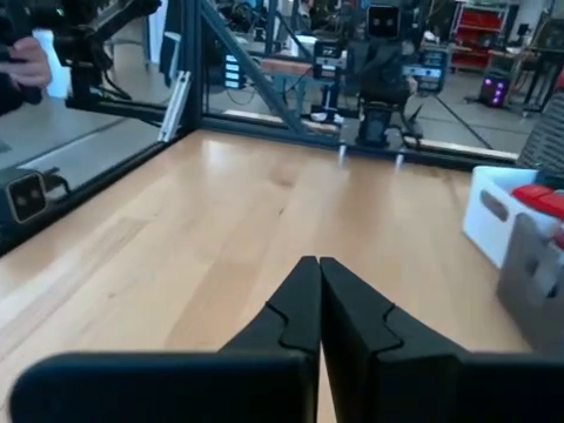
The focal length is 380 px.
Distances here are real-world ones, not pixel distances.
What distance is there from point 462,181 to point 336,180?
0.776 ft

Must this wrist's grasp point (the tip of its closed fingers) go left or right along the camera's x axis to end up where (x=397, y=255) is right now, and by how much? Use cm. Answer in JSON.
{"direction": "right", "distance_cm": 11.9}

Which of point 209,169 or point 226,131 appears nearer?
point 209,169

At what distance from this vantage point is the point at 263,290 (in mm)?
350

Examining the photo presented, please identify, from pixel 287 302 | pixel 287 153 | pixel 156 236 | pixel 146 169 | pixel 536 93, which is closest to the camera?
pixel 287 302

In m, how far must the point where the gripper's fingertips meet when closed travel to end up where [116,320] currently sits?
0.247

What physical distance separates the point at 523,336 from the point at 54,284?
0.409 meters

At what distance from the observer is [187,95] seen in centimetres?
72.6

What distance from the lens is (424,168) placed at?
2.291 feet

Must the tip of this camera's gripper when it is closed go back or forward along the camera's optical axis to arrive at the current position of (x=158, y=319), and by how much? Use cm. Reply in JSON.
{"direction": "forward", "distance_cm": 19.7}

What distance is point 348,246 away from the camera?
43.4 centimetres

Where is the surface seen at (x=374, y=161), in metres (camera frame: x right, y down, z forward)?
(0.171, -0.092, 0.703)

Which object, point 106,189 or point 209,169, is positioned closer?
point 106,189

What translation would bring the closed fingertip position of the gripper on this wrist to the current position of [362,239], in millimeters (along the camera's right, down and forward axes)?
(84, 14, 341)

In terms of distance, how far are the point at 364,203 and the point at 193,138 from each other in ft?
1.173

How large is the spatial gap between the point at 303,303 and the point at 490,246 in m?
0.431

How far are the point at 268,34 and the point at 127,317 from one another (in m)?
2.124

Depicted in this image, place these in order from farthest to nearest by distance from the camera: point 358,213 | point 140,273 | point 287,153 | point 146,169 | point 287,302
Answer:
1. point 287,153
2. point 146,169
3. point 358,213
4. point 140,273
5. point 287,302

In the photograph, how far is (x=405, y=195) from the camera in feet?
1.898

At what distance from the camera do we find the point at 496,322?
343 mm

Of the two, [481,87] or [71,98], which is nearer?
[71,98]

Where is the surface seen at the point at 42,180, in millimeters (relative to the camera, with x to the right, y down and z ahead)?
(-252, -33, 401)

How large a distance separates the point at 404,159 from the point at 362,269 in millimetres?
385

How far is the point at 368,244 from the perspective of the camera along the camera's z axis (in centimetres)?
44.1

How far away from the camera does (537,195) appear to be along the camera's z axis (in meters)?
0.396

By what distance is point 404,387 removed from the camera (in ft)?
0.162

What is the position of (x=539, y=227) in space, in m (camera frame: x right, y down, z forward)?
(0.248, 0.015, 0.363)
